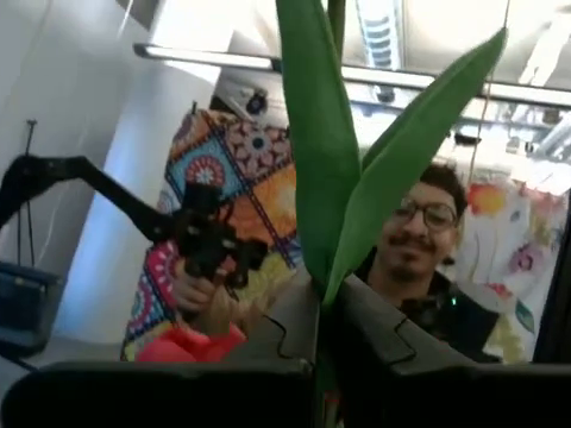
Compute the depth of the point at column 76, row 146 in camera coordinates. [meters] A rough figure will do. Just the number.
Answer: 3.4
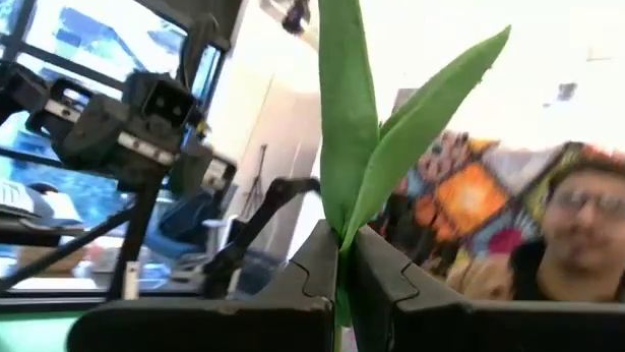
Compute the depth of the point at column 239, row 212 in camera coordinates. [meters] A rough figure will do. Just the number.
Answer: 3.7
